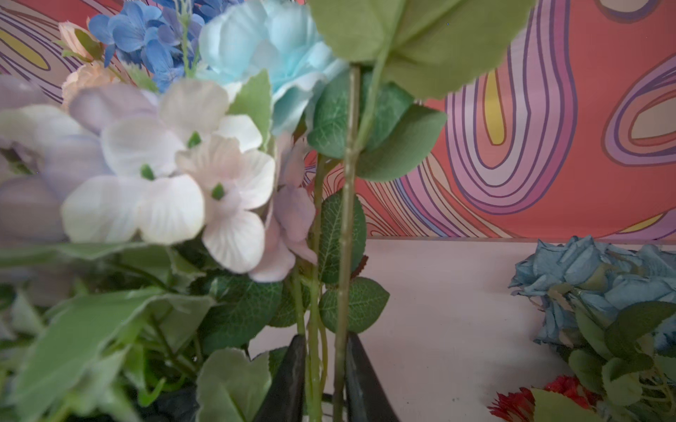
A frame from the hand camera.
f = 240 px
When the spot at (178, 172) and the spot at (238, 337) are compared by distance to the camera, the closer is the spot at (178, 172).
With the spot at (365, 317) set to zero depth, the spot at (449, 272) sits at 31.8cm.
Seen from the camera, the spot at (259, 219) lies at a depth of 7.3cm.
